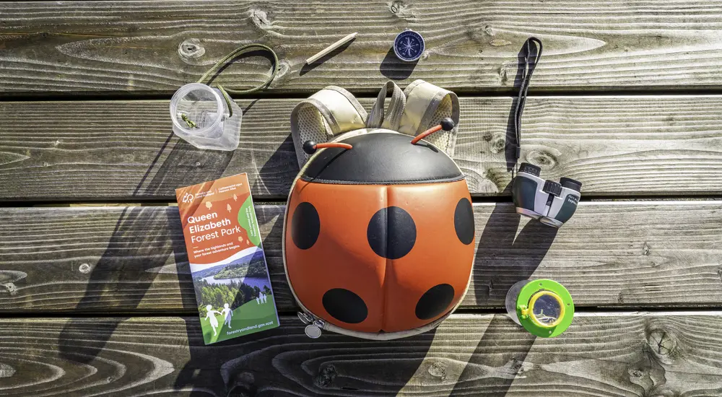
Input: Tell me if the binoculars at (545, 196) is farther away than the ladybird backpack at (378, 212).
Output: yes
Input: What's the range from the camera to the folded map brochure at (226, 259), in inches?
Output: That's 26.1 in.
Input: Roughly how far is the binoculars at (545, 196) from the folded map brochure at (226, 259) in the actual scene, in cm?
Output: Roughly 44.4 cm.
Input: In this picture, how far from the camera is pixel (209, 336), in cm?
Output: 65.7 cm.
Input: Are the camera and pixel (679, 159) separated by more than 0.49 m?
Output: yes
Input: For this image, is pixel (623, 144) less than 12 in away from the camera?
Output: no
